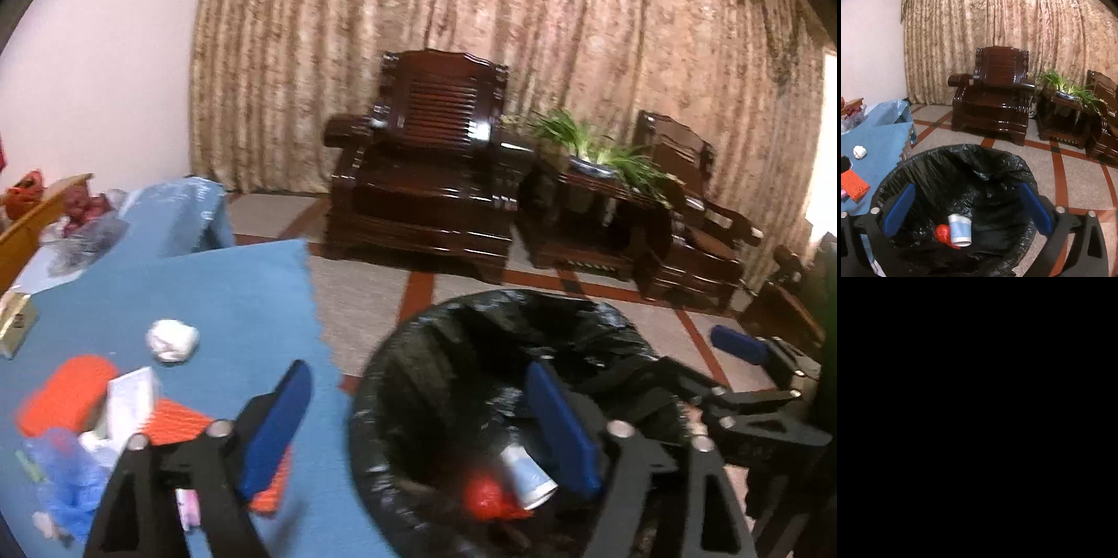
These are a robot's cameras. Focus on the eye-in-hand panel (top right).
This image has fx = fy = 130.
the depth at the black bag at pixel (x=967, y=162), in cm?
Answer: 34.2
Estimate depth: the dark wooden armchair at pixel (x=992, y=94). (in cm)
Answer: 161.2
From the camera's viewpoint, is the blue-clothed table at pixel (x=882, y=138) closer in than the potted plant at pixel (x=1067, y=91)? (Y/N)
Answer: Y.
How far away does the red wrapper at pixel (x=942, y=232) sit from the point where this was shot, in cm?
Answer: 26.7
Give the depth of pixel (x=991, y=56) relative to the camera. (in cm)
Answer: 151.6
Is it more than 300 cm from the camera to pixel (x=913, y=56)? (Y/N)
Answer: N.
